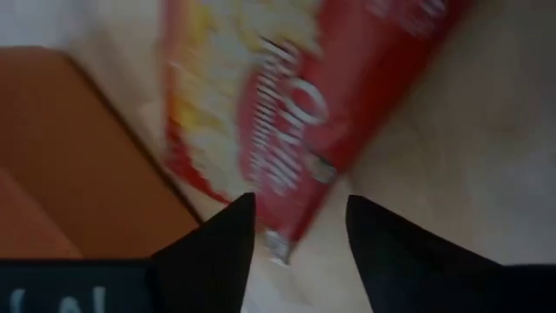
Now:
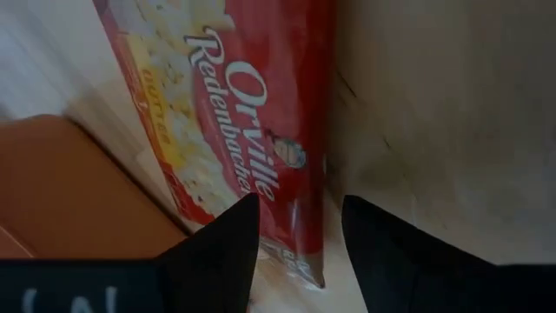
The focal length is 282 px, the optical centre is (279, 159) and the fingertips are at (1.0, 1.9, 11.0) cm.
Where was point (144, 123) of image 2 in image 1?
[168, 81]
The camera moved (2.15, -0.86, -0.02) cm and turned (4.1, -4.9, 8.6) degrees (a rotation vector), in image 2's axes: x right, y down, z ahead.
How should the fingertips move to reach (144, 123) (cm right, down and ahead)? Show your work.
Same point in image 1: (168, 81)
Lens distortion: small
Corrected for the turn = (168, 81) rotated by (-4.1, 4.9, -8.6) degrees = (188, 119)
Disparity in x = 188 - 144 = 44 px
Pixels from centre = 188 - 279 = -91 px
Depth = (focal length · move right - pixels from centre · move ahead) / disparity = (282 · 2.15 - (-91) · (-0.02)) / 44 = (606.3 - 1.82) / 44 = 604.48 / 44 = 13.7 cm
Right of the camera = (x - centre x) · depth / focal length = (144 - 279) · 13.7 / 282 = -6.6 cm
Down from the camera = (y - centre y) · depth / focal length = (123 - 159) · 13.7 / 282 = -1.7 cm
Offset = (right, down, depth) - fingertips = (-6.6, -1.7, 13.7) - (1.0, 1.9, 11.0) = (-7.6, -3.6, 2.7) cm
Would closing now pinch that exact spot? no
